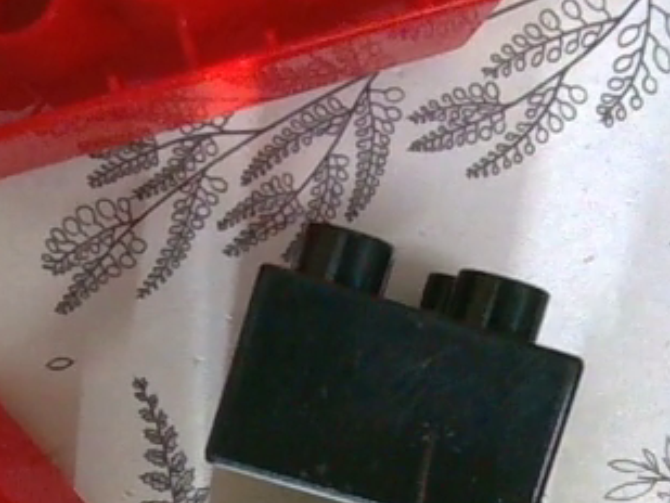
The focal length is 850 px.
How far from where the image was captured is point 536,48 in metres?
0.11

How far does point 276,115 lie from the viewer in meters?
0.11

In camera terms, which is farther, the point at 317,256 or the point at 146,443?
the point at 146,443

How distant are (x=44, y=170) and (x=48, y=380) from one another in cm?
2.6

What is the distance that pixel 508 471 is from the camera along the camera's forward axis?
76 mm

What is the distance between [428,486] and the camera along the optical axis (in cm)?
7.6

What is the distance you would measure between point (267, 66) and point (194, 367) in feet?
0.13

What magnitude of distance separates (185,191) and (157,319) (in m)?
0.02

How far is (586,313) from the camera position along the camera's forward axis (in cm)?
11.0

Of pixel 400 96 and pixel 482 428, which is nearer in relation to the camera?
pixel 482 428

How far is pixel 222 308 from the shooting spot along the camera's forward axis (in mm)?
106

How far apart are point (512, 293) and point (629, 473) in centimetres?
4.3

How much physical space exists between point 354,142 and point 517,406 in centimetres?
4.5

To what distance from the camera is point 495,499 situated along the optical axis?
76 millimetres

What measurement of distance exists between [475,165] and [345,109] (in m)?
0.02

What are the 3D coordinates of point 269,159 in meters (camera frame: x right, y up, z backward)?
(-0.008, 0.011, -0.108)

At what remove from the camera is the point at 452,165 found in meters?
0.11

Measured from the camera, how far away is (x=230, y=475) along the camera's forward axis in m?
0.11

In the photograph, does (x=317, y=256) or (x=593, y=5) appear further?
(x=593, y=5)

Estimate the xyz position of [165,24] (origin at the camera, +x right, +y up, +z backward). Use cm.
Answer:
(-1.7, 2.2, -8.7)

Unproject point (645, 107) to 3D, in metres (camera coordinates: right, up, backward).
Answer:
(0.039, 0.018, -0.112)
